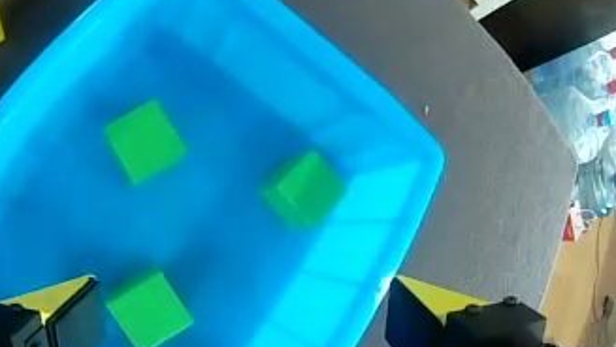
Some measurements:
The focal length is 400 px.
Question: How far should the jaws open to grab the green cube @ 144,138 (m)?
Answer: Looks like 0.029 meters.

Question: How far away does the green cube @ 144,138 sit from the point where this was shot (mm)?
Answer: Maybe 173 millimeters.

